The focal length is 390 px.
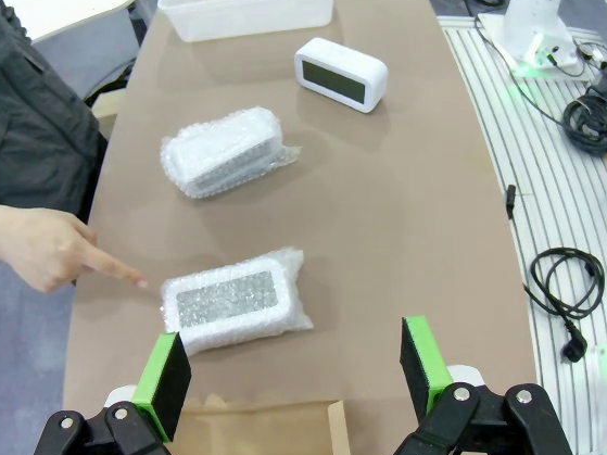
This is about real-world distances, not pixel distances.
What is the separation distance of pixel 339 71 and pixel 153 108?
1.061ft

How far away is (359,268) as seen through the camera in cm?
47.2

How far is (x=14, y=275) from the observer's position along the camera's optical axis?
1600 mm

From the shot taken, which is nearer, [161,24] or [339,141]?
[339,141]

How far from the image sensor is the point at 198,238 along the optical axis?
0.509m

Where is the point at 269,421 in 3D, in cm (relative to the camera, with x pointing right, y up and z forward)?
(-3.6, -21.7, 40.4)

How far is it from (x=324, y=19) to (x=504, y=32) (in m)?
0.456

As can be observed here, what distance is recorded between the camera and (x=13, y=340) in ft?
4.764

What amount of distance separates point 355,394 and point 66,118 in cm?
68.5

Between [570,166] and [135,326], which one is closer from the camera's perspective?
[135,326]

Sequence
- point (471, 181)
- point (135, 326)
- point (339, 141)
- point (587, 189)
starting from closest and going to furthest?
point (135, 326), point (471, 181), point (339, 141), point (587, 189)

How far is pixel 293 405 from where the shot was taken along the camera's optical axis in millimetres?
410

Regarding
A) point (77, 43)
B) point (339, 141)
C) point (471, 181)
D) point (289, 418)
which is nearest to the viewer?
point (289, 418)

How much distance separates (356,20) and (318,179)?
0.369 m

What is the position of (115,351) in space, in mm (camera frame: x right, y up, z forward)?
(-240, -160, 451)

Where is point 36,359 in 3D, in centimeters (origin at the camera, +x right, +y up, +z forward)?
(-118.3, -59.6, 140.5)

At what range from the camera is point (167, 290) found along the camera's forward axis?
422mm

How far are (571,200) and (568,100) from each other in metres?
0.273

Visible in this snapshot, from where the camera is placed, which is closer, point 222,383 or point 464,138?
point 222,383

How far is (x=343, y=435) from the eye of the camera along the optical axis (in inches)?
12.31

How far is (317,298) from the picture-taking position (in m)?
0.463

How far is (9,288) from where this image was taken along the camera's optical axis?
1.571 meters

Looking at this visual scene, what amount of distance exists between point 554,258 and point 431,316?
1.030 ft
